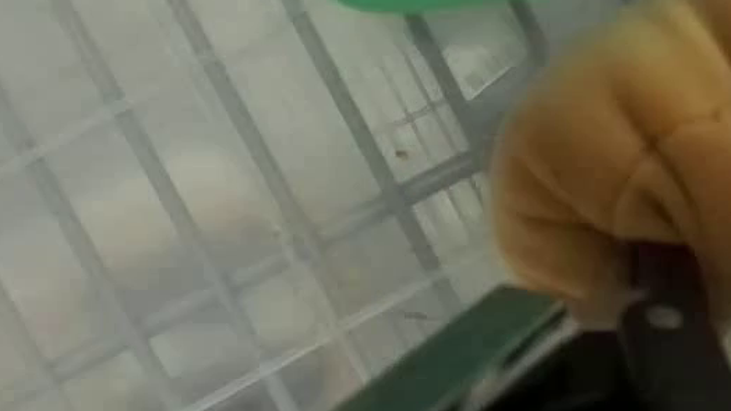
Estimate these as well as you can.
<question>How far is the spot at pixel <242, 268> from me, looking through this camera? (Unit: inches)</question>
<answer>8.4</answer>
<question>Distance of the spot at pixel <175, 4> from the lens? (Unit: inches)</question>
<answer>8.2</answer>
<question>In this photo, does the spot at pixel <43, 381> lie less than 14 inches from the point the shot was taken from?</question>
<answer>yes</answer>
<question>distance from camera to the spot at pixel <69, 63>? (Unit: inches)</question>
<answer>8.4</answer>
<question>The spot at pixel <551, 321>: less than 2.2 inches from camera?</question>
<answer>no</answer>
<question>what's the real distance the spot at pixel <43, 381> to the spot at pixel <175, 4>
(Unit: inches)</question>
<answer>3.1</answer>
